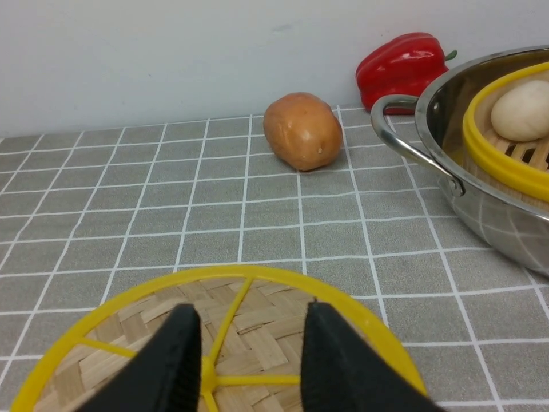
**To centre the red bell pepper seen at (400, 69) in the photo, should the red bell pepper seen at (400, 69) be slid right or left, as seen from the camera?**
left

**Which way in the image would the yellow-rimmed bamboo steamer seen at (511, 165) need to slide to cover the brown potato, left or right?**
left

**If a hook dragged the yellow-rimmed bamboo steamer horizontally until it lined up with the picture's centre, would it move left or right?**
left

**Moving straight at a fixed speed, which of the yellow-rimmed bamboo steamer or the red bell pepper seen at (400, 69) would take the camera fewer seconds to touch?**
the yellow-rimmed bamboo steamer

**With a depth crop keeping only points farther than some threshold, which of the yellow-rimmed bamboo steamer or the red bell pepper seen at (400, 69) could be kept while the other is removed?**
the red bell pepper

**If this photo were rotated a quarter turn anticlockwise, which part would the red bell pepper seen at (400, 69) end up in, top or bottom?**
top

